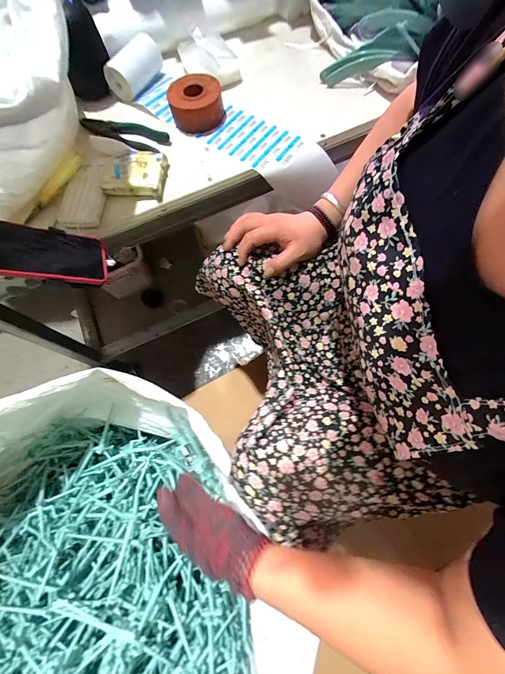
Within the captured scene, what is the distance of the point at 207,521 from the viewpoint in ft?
1.105

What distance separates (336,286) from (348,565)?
0.345 metres

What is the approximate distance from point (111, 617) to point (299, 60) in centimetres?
112.2

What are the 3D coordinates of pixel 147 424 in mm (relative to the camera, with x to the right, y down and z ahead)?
(-223, 185, 618)

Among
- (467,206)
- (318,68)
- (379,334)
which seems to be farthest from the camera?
(318,68)

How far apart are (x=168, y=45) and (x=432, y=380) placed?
34.39 inches

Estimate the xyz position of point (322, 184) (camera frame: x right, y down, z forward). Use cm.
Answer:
(14.6, -31.6, 60.7)

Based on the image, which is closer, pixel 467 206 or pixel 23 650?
pixel 467 206

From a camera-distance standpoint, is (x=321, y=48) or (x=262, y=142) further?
(x=321, y=48)

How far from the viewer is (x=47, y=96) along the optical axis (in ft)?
1.147

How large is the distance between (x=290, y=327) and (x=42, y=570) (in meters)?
0.606

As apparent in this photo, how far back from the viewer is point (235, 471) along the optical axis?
14.56 inches

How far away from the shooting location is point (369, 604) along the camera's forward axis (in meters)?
0.257

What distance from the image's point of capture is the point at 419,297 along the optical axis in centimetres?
22.1

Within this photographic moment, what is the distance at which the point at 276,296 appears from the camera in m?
0.449

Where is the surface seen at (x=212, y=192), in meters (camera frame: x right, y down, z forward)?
(-0.073, -0.264, 0.533)

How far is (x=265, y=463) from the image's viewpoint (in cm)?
33.8

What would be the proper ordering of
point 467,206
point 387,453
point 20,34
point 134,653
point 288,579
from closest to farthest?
point 467,206
point 288,579
point 387,453
point 20,34
point 134,653

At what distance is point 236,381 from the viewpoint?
2.821ft

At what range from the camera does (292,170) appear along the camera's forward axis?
0.543 m

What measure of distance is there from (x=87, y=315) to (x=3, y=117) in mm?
670

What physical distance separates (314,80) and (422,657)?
87.4 centimetres

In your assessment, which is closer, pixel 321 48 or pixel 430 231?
pixel 430 231
